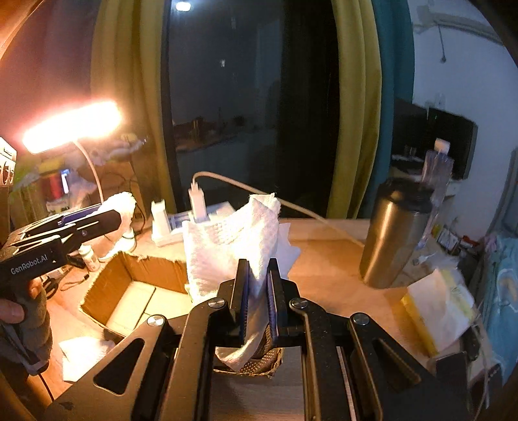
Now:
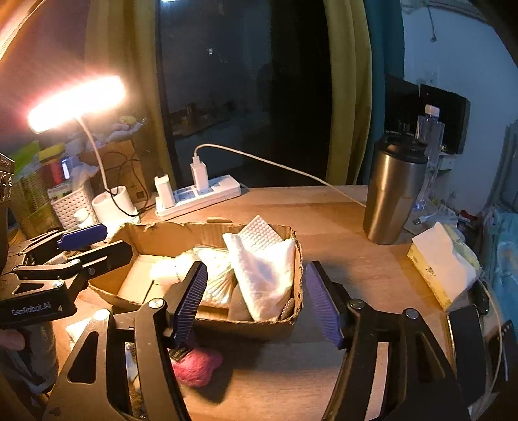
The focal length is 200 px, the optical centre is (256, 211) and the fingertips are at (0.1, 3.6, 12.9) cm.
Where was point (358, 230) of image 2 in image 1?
[353, 272]
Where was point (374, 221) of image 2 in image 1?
[371, 266]
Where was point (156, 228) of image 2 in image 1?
[148, 260]
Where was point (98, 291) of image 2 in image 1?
[90, 316]
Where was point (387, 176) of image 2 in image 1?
[387, 224]
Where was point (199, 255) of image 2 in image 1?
[189, 292]
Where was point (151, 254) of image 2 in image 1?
[143, 281]
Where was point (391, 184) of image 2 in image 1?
[391, 233]
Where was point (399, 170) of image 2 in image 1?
[401, 219]
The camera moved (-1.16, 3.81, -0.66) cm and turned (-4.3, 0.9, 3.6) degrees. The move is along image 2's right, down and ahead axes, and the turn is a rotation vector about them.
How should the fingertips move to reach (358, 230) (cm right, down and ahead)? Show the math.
In image 1: (353, 272)
Lens distortion: too large to triangulate
Depth by eye ≈ 32.2 cm
Right of the camera ≈ 18.2 cm
Down from the camera ≈ 3.4 cm
Offset = (right, down, depth) - fingertips = (18.2, 3.4, 32.2) - (0.1, 3.6, 12.9) = (18.1, -0.2, 19.3) cm
Between the fingers? no
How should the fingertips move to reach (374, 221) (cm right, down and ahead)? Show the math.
In image 1: (371, 266)
Lens distortion: too large to triangulate
Depth by eye ≈ 27.7 cm
Right of the camera ≈ 18.9 cm
Down from the camera ≈ 1.6 cm
Offset = (right, down, depth) - fingertips = (18.9, 1.6, 27.7) - (0.1, 3.6, 12.9) = (18.8, -2.0, 14.8) cm
Between the fingers? no
